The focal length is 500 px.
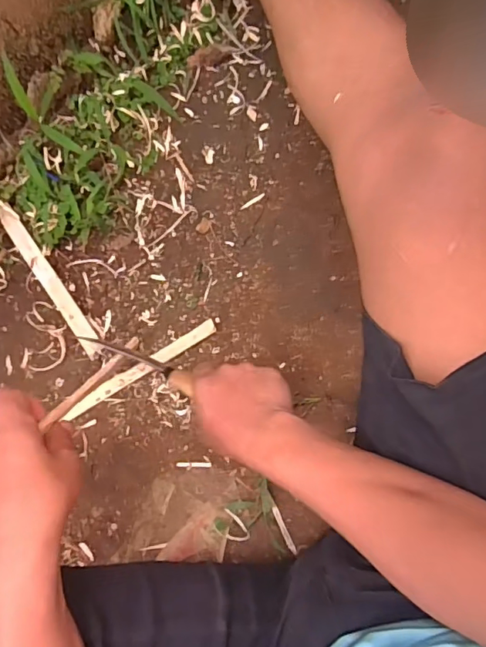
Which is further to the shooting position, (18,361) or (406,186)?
(18,361)

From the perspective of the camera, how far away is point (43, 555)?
0.310 meters

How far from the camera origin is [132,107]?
0.594 metres

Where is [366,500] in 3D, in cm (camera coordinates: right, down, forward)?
(8.4, 12.0, 33.6)

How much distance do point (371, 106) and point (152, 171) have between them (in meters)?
0.342

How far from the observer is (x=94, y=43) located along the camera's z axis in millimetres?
579

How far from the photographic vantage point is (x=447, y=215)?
0.939ft

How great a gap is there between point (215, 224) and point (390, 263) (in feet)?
0.981

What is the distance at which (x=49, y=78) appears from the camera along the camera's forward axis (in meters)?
0.570

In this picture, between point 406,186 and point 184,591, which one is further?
point 184,591

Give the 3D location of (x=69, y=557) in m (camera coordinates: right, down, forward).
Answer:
(-0.198, 0.267, 0.566)

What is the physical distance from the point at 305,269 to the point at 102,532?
376 mm

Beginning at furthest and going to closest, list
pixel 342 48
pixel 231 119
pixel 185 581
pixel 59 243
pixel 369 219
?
pixel 59 243
pixel 231 119
pixel 185 581
pixel 342 48
pixel 369 219

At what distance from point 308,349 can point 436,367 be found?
0.788 feet

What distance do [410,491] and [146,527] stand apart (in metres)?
0.350

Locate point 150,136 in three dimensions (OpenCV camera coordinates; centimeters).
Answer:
(-11.2, -22.7, 60.4)

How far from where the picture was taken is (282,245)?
54.7cm

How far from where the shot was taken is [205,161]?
58.5 centimetres

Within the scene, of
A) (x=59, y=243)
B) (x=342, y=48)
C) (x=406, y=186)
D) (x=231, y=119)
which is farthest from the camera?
(x=59, y=243)

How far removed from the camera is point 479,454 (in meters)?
0.303

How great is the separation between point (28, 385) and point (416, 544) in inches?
19.52

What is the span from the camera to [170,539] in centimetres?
56.0
